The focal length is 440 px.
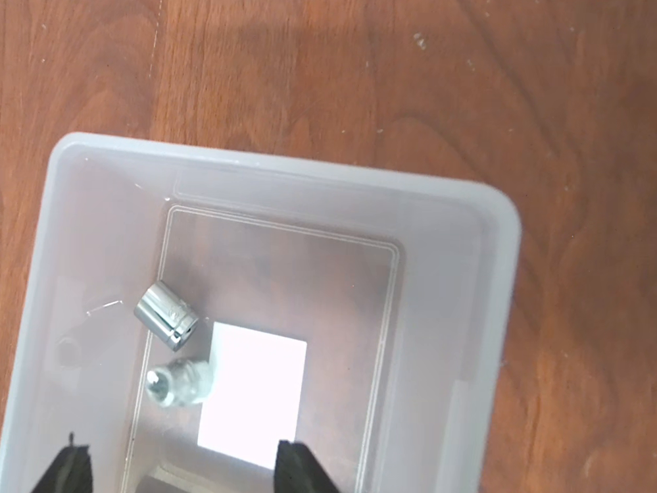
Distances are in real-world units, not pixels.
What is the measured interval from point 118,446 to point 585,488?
0.157 meters

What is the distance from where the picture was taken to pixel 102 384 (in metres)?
0.144

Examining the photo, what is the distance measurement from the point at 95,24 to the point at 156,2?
0.104 ft

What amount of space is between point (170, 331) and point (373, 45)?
126mm

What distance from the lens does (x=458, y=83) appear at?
0.177 meters

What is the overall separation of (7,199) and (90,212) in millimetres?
106

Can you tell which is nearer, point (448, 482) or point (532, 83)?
point (448, 482)

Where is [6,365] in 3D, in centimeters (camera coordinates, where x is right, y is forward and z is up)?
(-15.0, 17.8, -5.4)

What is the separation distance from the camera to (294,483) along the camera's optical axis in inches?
3.45

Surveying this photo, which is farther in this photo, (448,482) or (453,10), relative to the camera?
(453,10)

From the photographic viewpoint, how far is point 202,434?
17.0 centimetres

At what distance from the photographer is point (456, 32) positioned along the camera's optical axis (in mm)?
177

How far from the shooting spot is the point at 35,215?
17.9 cm

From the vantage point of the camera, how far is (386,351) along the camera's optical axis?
0.565ft

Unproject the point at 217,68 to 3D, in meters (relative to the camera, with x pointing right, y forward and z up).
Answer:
(-0.045, 0.176, 0.069)

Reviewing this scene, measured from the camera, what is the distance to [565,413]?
17.4 centimetres

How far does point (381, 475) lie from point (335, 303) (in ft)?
0.185

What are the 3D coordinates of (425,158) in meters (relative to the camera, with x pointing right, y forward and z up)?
(0.032, 0.176, 0.030)

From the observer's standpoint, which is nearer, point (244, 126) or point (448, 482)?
point (448, 482)

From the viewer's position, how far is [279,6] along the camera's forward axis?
17.8 centimetres

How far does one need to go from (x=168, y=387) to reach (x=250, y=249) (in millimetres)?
58
